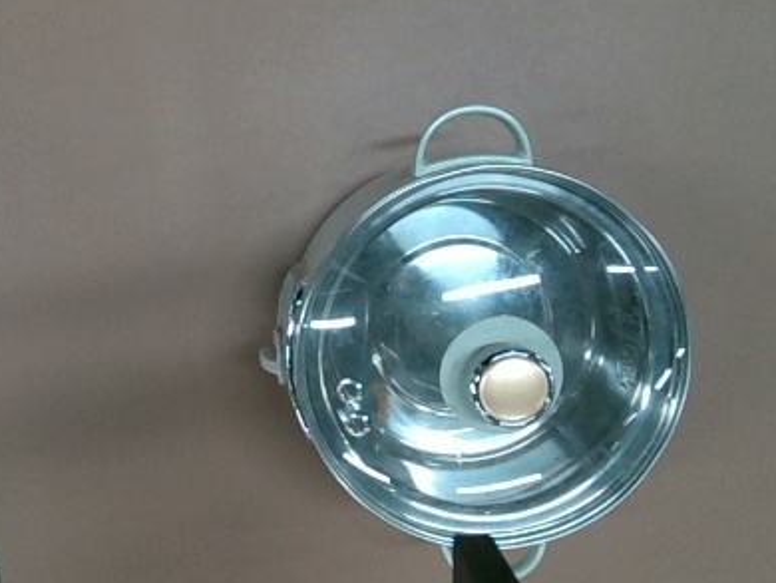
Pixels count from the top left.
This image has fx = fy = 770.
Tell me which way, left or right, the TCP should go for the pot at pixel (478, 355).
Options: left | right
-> right
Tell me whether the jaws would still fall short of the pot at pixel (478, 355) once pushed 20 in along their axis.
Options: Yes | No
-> No
